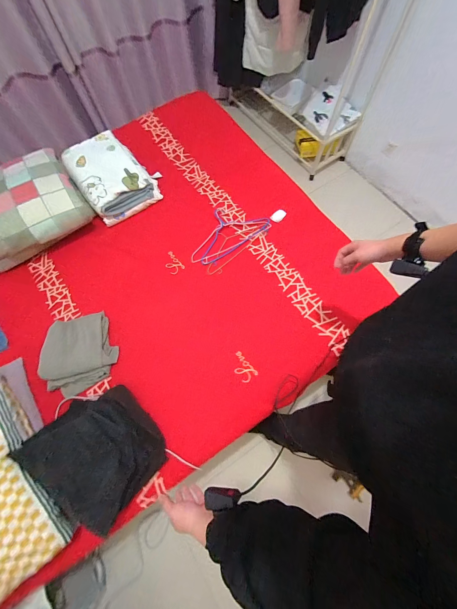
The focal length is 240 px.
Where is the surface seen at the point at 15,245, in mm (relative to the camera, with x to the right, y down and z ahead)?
(-976, -272, 1081)

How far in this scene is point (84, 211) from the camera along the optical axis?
1159mm

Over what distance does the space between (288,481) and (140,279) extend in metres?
1.26

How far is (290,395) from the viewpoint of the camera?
0.97 meters

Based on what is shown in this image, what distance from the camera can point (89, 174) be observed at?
3.976ft

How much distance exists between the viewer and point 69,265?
1186mm

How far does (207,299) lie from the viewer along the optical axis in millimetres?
1118

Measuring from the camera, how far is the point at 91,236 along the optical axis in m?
1.24

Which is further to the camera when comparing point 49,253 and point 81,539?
point 49,253

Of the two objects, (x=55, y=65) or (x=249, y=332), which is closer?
(x=249, y=332)

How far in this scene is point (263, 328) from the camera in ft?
3.54

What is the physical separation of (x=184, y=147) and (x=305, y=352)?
1.37 m

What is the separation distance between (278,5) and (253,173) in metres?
0.96

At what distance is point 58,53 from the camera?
4.641ft

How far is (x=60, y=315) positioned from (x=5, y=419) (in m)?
0.46

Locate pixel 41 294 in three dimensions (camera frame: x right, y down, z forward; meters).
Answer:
(-0.926, -0.051, 1.169)

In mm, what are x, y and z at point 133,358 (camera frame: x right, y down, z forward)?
(-421, 240, 1047)

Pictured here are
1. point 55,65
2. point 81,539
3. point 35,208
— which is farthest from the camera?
point 55,65

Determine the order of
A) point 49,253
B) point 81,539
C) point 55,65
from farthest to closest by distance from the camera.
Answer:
point 55,65
point 49,253
point 81,539

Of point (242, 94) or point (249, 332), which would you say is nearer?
point (249, 332)

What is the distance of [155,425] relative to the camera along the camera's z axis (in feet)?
2.95

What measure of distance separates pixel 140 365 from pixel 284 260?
0.84m

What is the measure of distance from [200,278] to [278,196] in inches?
26.22
